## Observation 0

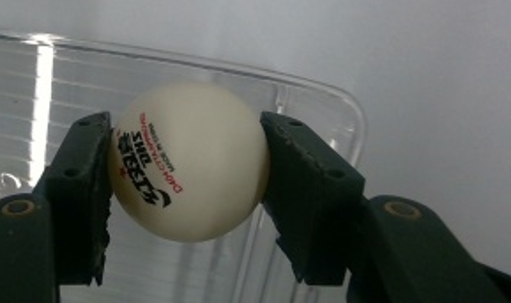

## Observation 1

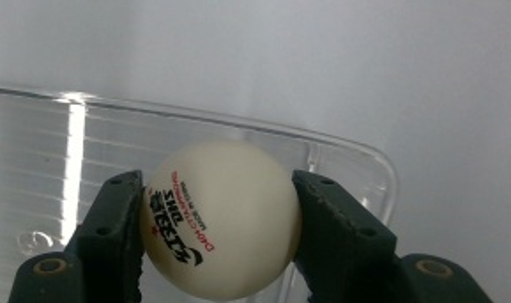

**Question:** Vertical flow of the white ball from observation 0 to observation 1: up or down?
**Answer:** down

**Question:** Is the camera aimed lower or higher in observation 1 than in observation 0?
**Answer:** higher

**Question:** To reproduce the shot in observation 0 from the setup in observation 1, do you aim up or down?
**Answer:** down

